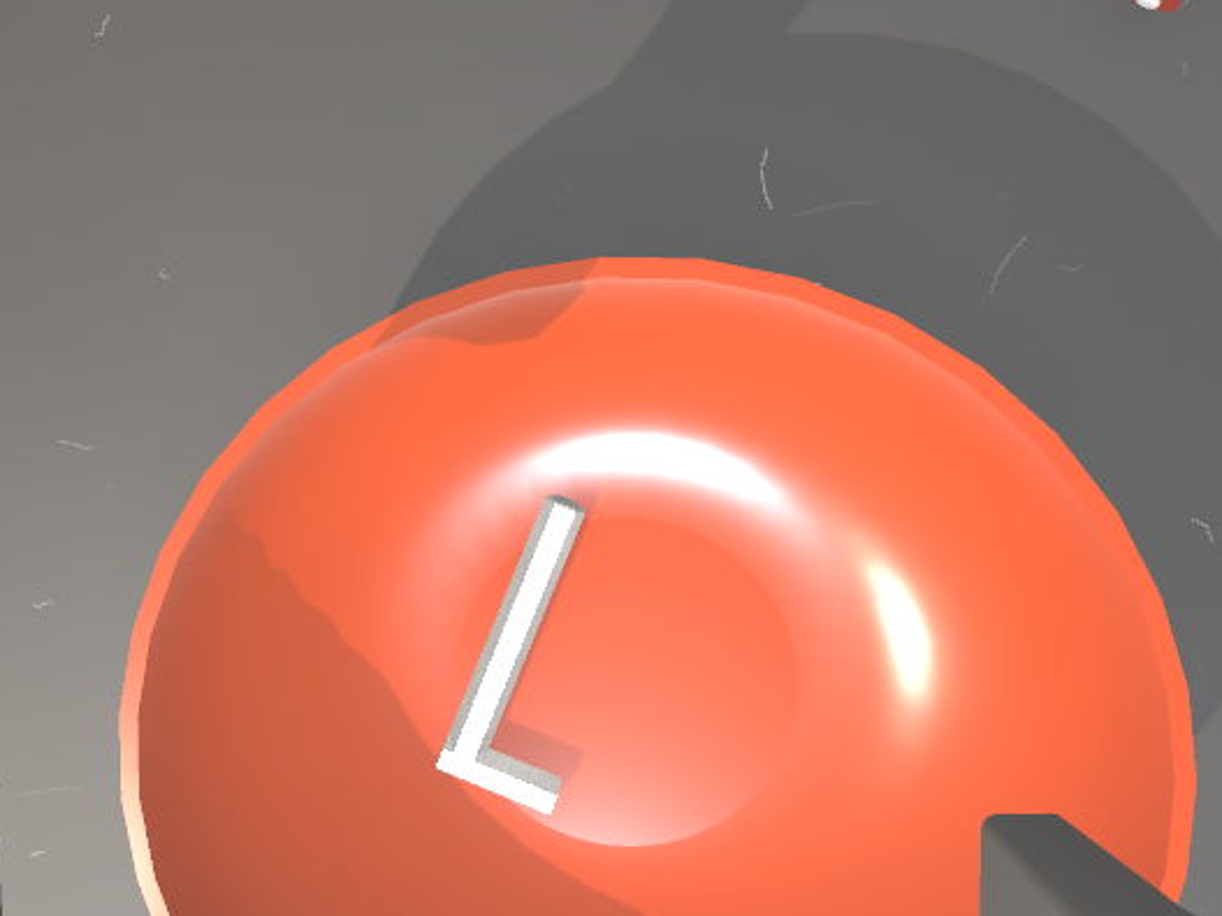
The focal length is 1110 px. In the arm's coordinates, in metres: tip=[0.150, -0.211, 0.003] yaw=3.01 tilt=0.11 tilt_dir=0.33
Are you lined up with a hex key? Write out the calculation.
Hex key: at (506, 664)
Spot straight below the gripper: (531, 630)
Error right in the image ≈ -0.004 m
Error up in the image ≈ -0.006 m
Image right, in the arm's axes = (cos(yaw), sin(yaw)) = (cos(3.01), sin(3.01)) = (-0.991, 0.131)
Image up, in the arm's axes = (-sin(yaw), cos(yaw)) = (-0.131, -0.991)
Move = error right · image right + error up · image up = -0.004 · (-0.991, 0.131) + (-0.006) · (-0.131, -0.991) = (0.005, 0.005) m
Target = tip + move = (0.150, -0.211) + (0.005, 0.005) = (0.155, -0.206) m
Distance to move = √(0.005² + 0.005²) = 0.007 m
Lined up (within 0.02 m)? 0.007 < 0.02, so yes
